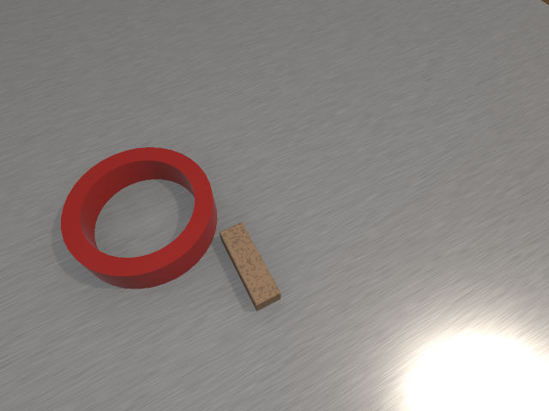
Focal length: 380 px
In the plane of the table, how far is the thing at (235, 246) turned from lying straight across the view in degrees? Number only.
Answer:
62
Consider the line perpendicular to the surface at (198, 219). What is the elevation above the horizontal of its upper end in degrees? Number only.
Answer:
90
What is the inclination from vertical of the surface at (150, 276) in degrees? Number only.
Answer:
1
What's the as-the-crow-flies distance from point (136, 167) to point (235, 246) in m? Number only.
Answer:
0.098
